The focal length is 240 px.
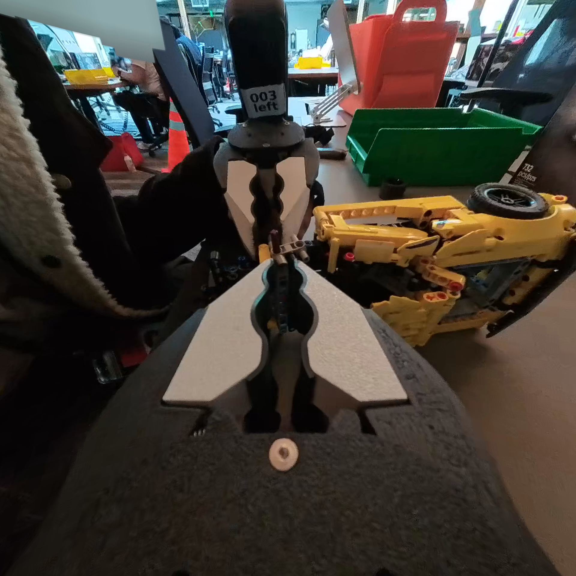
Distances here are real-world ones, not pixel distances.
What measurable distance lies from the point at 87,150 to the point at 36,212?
8.1cm

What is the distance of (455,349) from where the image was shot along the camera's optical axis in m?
0.22

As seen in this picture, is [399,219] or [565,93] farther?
[565,93]

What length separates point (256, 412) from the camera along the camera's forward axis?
0.18 m

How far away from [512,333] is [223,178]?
11.98 inches

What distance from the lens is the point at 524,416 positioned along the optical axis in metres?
0.18

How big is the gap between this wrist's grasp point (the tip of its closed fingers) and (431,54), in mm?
1096

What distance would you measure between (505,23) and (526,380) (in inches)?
121.48

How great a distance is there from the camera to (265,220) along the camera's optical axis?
23.6 centimetres

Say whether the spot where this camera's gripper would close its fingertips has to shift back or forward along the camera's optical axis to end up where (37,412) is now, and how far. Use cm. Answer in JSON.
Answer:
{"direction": "forward", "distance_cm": 7.6}

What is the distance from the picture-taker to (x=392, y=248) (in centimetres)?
14.2

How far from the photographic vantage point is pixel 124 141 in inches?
99.46

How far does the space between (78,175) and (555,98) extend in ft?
4.25

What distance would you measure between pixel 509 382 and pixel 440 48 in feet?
3.56

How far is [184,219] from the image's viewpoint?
0.31 meters

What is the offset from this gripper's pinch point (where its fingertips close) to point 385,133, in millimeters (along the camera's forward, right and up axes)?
(267, 169, 253)

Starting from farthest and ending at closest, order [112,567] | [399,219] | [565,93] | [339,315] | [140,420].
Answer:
[565,93] → [399,219] → [339,315] → [140,420] → [112,567]

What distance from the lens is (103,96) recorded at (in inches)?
140.78

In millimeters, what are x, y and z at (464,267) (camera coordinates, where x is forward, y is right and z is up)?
(157, 115, 14)

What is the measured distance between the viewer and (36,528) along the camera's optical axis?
17.4 centimetres

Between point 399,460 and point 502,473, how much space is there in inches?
7.05

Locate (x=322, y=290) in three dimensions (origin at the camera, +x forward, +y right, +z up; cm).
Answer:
(10.6, 1.5, -0.1)

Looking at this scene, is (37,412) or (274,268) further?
(37,412)

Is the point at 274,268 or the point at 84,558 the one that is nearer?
the point at 84,558

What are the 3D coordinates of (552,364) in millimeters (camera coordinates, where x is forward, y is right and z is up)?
(210, 230, -66)

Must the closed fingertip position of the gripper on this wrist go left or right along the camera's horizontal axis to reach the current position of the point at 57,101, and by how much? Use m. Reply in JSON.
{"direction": "left", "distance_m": 0.191}

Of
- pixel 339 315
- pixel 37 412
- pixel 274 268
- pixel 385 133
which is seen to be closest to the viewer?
pixel 339 315
